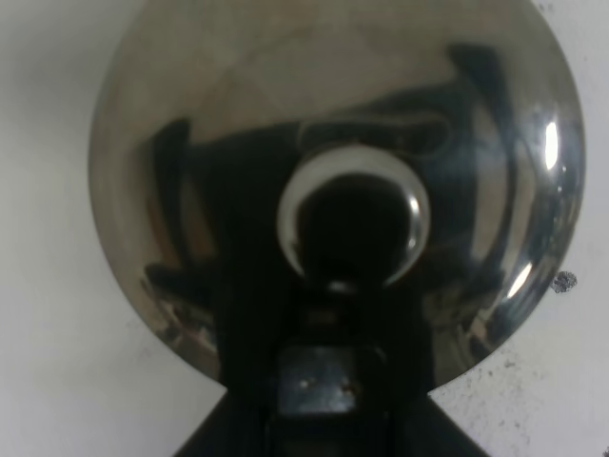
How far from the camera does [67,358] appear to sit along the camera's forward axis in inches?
7.36

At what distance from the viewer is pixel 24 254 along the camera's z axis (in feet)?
0.603

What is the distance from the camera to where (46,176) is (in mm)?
182

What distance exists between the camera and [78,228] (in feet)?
0.601

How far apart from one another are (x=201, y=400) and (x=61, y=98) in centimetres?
10.5

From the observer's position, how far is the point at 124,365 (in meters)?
0.187

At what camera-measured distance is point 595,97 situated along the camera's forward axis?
18.0 centimetres

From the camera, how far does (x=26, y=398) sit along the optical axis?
0.618 feet

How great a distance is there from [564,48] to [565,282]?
73 mm

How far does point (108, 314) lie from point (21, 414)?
4.4cm

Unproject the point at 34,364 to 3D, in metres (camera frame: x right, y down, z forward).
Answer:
(-0.086, 0.045, 0.187)

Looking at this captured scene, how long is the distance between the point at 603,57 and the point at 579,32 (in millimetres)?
11

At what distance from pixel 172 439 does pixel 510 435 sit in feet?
0.367

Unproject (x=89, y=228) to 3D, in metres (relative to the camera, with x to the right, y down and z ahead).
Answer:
(-0.067, 0.001, 0.183)

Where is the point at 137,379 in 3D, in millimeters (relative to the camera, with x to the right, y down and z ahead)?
(-53, 50, 188)

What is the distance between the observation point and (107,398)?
0.188m

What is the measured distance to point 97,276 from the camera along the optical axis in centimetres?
18.5
